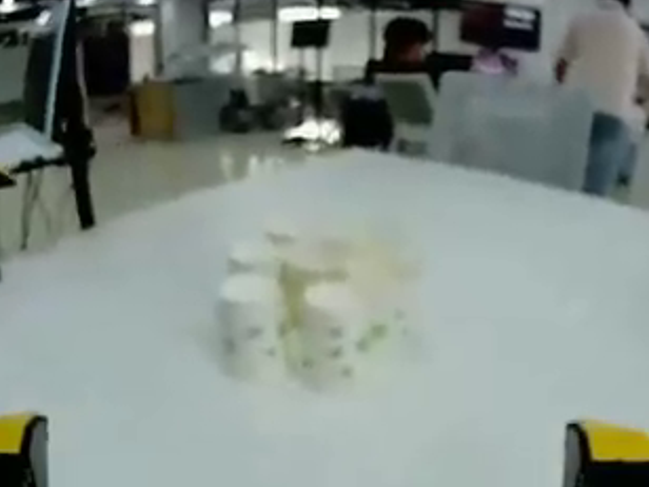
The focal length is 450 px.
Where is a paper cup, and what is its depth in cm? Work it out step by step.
Pixel: (247, 300)
Edges: (220, 327), (281, 327)
Span in pixels = 281 - 220 = 61 px
Actual span ≈ 5.2 cm
Depth = focal length · actual span / span in pixels = 450 · 5.2 / 61 = 38.4 cm
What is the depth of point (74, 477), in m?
0.263
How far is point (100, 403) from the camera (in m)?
0.341
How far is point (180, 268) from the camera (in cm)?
59.1
